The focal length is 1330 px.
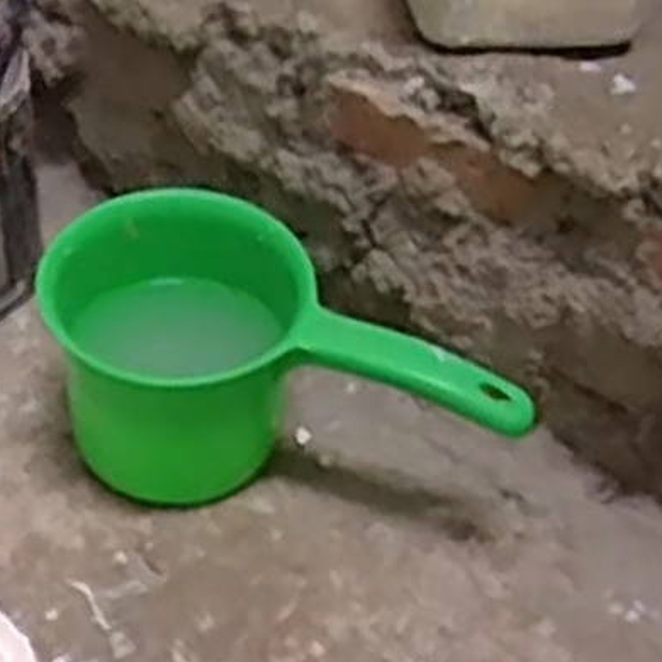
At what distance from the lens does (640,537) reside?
69.7 cm

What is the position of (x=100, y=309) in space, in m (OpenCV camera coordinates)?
(-0.119, -0.011, 0.682)

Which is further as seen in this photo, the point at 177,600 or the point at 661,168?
the point at 177,600

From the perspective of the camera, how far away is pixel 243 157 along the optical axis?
0.765 m

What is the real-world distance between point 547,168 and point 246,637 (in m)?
0.267

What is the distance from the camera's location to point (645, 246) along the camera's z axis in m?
0.627

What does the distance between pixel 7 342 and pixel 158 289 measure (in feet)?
0.482

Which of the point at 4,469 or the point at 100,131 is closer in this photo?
the point at 4,469

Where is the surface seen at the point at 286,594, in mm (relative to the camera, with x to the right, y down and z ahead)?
(-23, 131, 671)

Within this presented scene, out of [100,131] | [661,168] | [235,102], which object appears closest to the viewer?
[661,168]

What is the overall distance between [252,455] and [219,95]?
0.204m

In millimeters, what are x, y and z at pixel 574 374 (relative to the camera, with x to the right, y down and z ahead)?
(124, 22, 687)

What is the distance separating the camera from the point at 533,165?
25.10 inches

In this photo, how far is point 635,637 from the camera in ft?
2.186

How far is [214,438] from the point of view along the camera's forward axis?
682 mm

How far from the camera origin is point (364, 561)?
0.690m

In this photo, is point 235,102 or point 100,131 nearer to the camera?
point 235,102

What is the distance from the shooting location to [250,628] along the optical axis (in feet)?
2.148

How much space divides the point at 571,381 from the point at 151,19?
12.11 inches

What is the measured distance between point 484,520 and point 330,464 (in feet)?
0.293

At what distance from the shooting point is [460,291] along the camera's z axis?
702 mm

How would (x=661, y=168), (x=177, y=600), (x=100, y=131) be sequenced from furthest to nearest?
1. (x=100, y=131)
2. (x=177, y=600)
3. (x=661, y=168)

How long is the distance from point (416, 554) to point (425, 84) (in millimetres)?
243
